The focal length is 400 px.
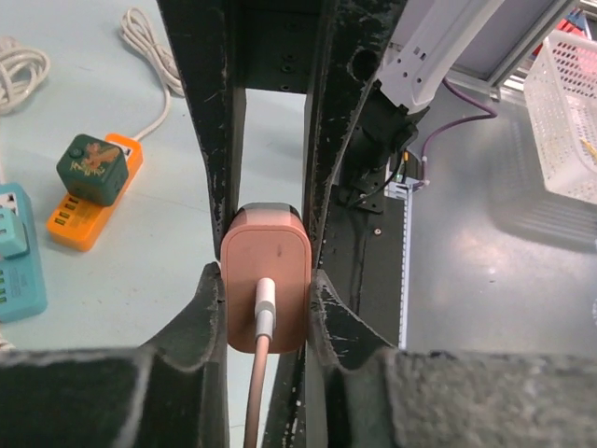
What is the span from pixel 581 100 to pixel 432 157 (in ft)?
1.496

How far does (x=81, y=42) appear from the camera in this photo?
2.045ft

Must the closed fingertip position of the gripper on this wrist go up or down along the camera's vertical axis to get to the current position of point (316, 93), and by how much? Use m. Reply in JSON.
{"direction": "up", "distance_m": 0.059}

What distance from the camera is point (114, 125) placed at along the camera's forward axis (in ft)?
1.861

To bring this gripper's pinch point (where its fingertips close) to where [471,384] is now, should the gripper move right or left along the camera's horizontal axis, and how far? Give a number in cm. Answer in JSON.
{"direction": "right", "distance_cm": 2.3}

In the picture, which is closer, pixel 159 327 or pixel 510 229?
pixel 159 327

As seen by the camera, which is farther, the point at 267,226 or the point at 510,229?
the point at 510,229

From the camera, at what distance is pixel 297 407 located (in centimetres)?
45.6

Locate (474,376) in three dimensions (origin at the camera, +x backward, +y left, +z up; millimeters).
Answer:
(-33, -14, -12)

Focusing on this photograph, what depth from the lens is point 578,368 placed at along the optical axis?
3.4cm

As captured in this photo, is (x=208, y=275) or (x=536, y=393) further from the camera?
(x=208, y=275)

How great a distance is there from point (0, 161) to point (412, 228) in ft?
1.891

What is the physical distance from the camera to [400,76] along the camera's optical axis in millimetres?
483

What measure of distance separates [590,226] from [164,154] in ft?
2.359

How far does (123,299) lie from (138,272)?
3.7 centimetres

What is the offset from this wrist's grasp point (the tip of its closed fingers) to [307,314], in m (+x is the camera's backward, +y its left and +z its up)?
(0.052, -0.011, -0.002)

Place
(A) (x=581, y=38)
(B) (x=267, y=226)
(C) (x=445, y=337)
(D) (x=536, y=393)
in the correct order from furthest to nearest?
1. (A) (x=581, y=38)
2. (C) (x=445, y=337)
3. (B) (x=267, y=226)
4. (D) (x=536, y=393)

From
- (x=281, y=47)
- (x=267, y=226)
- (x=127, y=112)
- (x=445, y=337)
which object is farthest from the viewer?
(x=127, y=112)

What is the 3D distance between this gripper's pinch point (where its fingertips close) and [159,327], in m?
0.359

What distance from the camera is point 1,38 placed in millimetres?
551

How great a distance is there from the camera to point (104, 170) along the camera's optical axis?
43.1 cm

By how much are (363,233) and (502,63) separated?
0.492m

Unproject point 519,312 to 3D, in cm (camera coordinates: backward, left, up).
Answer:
(-59.1, -31.8, -12.7)

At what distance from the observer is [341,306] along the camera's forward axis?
0.102 m

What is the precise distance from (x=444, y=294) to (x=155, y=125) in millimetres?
481

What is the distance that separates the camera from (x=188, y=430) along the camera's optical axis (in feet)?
0.159

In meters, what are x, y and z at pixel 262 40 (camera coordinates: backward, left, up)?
(-0.145, 0.013, 0.067)
